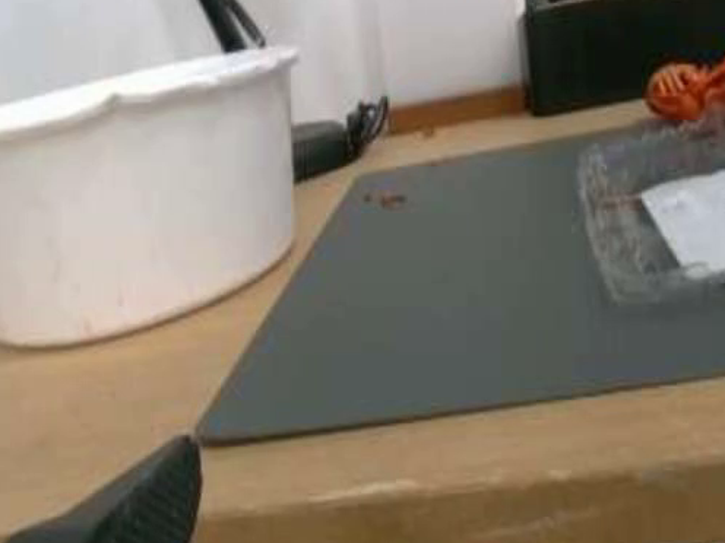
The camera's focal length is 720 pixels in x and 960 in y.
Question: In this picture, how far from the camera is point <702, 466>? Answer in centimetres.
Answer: About 18.6cm

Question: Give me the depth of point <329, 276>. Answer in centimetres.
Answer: About 40.2cm

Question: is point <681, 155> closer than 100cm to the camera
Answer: Yes

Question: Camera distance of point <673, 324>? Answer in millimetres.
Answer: About 258mm

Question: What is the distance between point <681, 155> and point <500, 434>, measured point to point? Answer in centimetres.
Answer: About 26.0cm

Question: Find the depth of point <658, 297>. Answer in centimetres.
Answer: About 26.9cm

